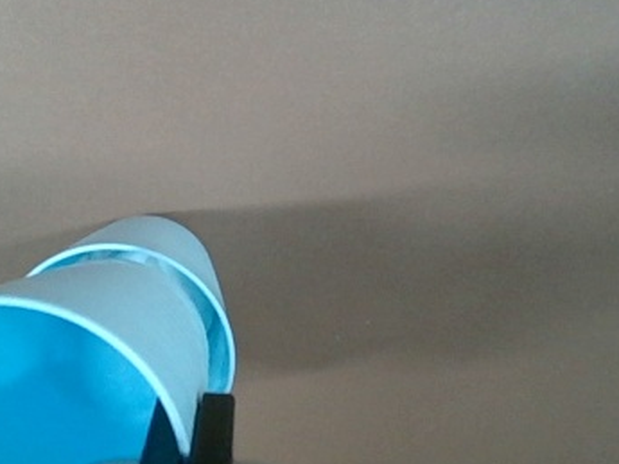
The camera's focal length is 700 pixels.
The surface at column 368, row 24 has a depth from the camera of 10.8in.
The 3D distance between the surface at column 442, row 6 and the surface at column 363, row 60 comes to 1.4in.
Measured from the camera, the closer of the surface at column 467, row 339 and the surface at column 18, row 95 is the surface at column 18, row 95.
The picture puts the surface at column 352, row 283 at a depth of 11.9in.
The surface at column 442, row 6 is at a depth of 10.8in.
Seen from the camera, the surface at column 160, row 378 lies at a depth of 5.2in.
